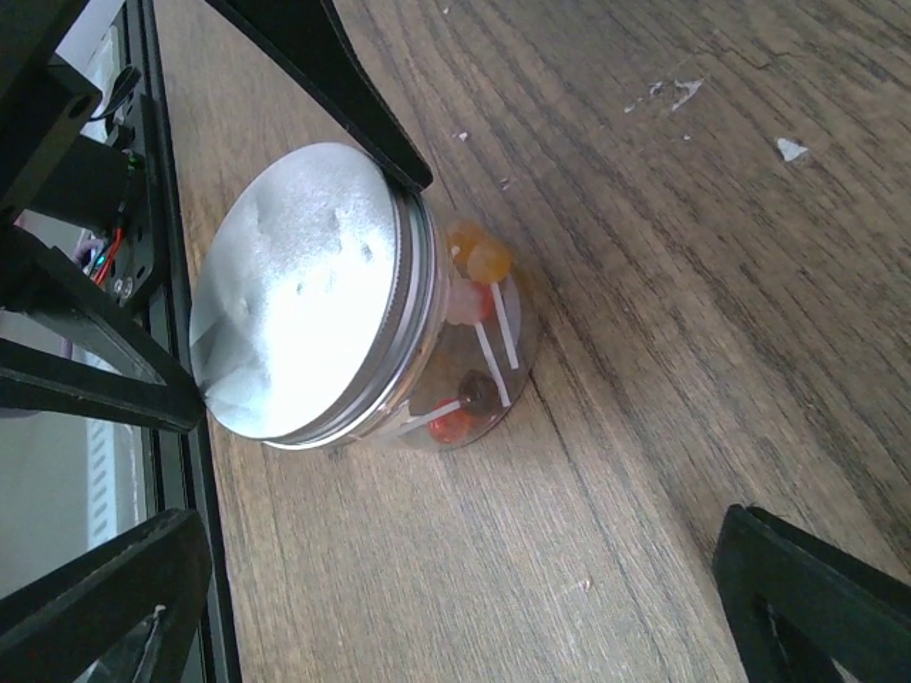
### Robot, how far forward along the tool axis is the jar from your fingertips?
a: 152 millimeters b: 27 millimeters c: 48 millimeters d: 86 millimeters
c: 48 millimeters

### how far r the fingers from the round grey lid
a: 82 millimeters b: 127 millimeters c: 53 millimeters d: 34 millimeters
a: 82 millimeters

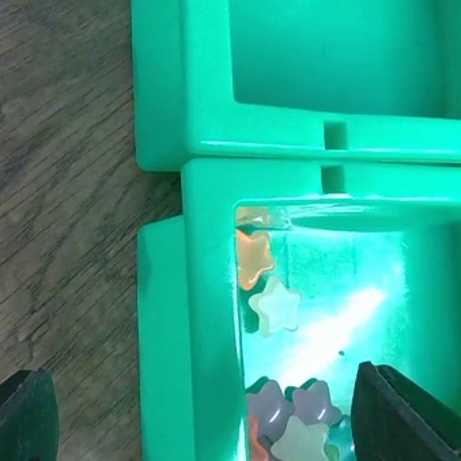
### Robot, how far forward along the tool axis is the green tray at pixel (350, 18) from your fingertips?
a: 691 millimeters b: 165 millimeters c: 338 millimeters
b: 165 millimeters

